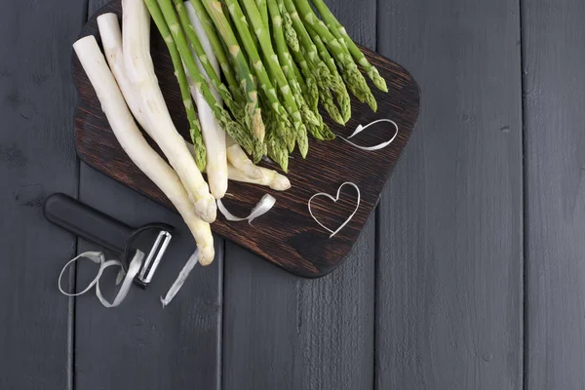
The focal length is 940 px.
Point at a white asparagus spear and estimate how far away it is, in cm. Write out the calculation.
Location: (139, 142)
Edges: (77, 41), (212, 259)
Size in the image = sqrt((212 - 77)**2 + (259 - 41)**2) = 256 px
Actual size ~ 22.3 cm
Distance = focal length * actual size / size in the image = 940 * 22.3 / 256 = 81.9 cm
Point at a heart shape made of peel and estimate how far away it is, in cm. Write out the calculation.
Location: (335, 201)
Edges: (318, 223), (357, 186)
Size in the image = sqrt((357 - 318)**2 + (223 - 186)**2) = 54 px
Actual size ~ 4.8 cm
Distance = focal length * actual size / size in the image = 940 * 4.8 / 54 = 83.6 cm
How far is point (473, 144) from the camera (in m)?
0.88
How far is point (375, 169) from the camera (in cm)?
84.5
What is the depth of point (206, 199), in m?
0.80
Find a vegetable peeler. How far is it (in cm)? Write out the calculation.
Location: (108, 232)
Edges: (45, 202), (162, 258)
Size in the image = sqrt((162 - 45)**2 + (258 - 202)**2) = 130 px
Actual size ~ 11.7 cm
Distance = focal length * actual size / size in the image = 940 * 11.7 / 130 = 84.6 cm
